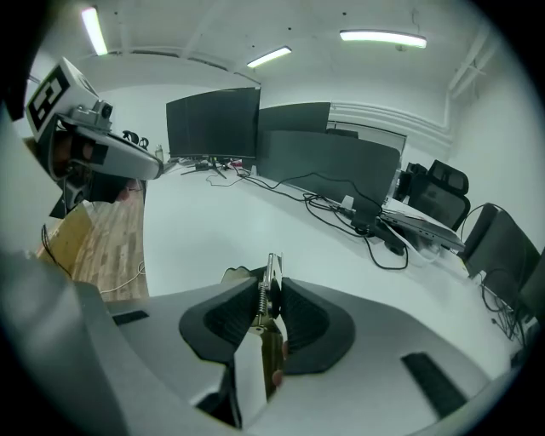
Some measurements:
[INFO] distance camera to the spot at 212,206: 16 in.
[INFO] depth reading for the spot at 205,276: 8 in.
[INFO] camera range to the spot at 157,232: 10 in.
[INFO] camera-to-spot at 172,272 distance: 7 in.
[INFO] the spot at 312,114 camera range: 24 in.
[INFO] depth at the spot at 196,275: 7 in.
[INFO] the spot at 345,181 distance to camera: 17 in.
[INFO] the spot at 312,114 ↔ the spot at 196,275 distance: 34 in.
